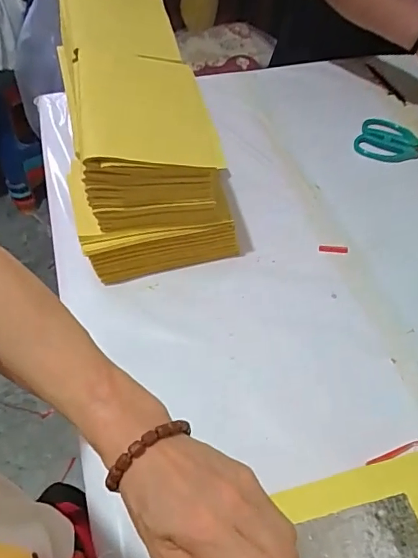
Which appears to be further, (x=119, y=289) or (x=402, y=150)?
(x=402, y=150)

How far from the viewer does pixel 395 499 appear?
0.31m

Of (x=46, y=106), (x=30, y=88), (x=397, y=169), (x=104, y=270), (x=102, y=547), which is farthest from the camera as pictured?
(x=30, y=88)

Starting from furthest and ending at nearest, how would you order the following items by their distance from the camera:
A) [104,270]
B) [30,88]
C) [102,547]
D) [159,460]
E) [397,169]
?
[30,88] → [397,169] → [104,270] → [102,547] → [159,460]

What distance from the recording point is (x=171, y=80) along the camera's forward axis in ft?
1.70

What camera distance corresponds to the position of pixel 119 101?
1.804 feet

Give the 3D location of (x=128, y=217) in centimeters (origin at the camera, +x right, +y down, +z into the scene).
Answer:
(-7.8, -5.9, 46.6)

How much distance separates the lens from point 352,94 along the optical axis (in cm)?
73.4

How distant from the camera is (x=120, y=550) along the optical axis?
36.6 cm

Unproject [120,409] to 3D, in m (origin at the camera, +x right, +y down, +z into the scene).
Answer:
(-0.054, 0.079, 0.289)

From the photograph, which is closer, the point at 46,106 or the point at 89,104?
the point at 89,104

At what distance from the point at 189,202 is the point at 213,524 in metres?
0.30

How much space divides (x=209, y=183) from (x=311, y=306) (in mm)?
170

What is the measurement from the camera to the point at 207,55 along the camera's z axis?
126.0 centimetres

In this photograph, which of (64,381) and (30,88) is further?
(30,88)

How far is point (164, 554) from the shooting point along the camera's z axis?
24.9cm

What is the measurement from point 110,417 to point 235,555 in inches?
4.17

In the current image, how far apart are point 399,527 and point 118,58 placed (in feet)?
1.75

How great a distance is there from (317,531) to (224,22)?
1417mm

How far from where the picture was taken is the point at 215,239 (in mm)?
515

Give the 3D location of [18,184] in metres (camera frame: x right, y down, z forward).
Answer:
(-0.702, -0.348, 1.797)

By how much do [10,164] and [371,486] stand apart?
1.75 m

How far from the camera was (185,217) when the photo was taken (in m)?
0.48
